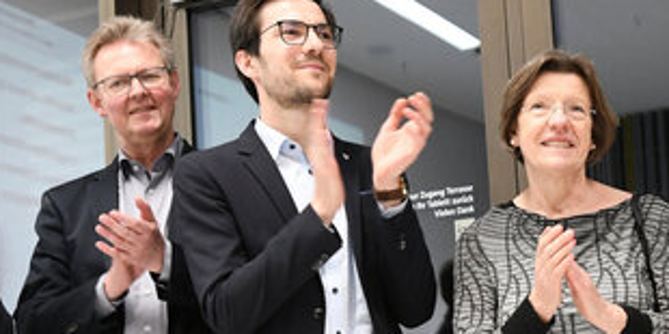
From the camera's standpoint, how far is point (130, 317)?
3.34m

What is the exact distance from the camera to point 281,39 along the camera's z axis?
307 cm

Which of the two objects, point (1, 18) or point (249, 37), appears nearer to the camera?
point (249, 37)

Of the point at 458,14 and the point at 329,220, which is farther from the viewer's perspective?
the point at 458,14

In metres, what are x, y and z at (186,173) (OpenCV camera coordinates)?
(-0.33, 0.01, 3.03)

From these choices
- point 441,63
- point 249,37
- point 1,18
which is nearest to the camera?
point 249,37

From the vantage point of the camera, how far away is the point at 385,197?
2.85 meters

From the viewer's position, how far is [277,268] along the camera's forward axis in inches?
107

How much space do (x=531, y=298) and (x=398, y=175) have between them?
39 cm

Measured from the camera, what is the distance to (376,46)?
412cm

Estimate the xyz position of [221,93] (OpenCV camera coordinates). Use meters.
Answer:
(-0.36, -0.24, 4.36)

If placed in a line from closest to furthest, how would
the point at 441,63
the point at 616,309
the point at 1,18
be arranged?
the point at 616,309, the point at 441,63, the point at 1,18

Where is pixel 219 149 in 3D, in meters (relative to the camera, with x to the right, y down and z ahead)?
(-0.26, -0.04, 3.08)

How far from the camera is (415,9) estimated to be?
4.08 meters

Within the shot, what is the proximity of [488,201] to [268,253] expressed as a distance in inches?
50.6

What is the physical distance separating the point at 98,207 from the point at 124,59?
389 millimetres

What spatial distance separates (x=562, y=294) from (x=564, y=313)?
2.2 inches

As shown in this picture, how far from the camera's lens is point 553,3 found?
12.7 feet

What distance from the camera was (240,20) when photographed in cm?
319

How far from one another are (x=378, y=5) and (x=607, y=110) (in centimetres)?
120

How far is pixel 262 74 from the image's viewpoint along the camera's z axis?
3.12 metres

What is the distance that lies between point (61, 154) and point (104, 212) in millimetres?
1211

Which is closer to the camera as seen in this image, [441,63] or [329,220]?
[329,220]
